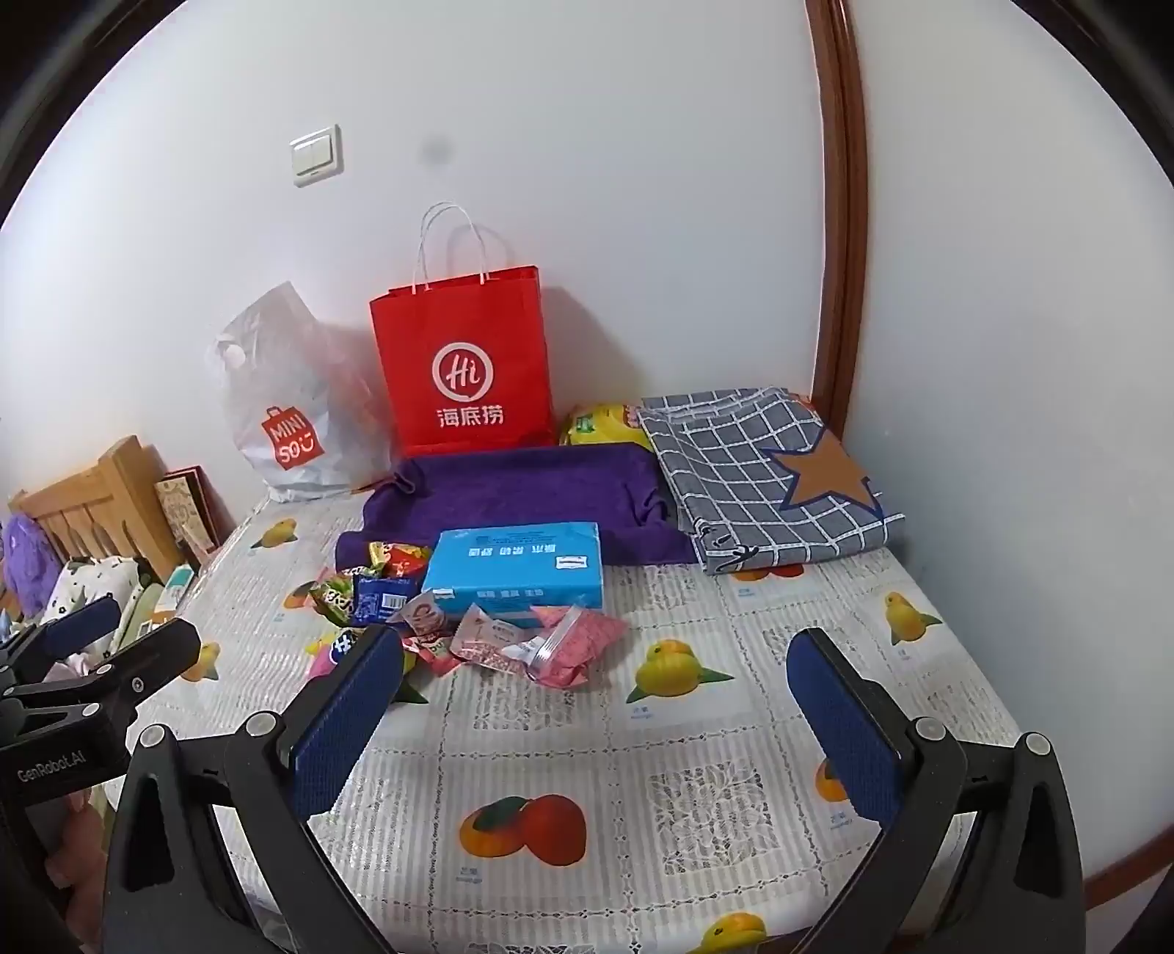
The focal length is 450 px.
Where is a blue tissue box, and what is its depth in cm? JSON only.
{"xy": [507, 571], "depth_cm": 37.1}
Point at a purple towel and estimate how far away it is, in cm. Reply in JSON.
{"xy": [609, 485], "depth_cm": 57.6}
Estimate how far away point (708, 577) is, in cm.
43.6
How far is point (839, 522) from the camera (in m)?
0.45
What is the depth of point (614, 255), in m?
0.59
